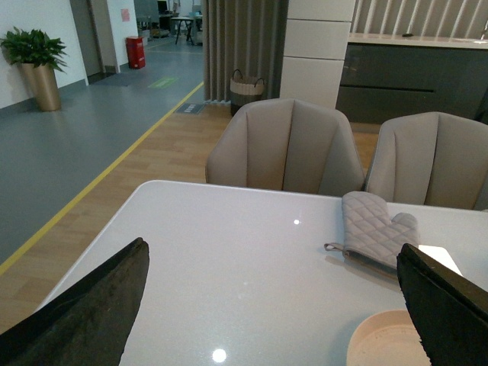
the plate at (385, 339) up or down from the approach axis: down
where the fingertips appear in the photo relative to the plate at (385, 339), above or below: above
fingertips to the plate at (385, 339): 43.0 cm
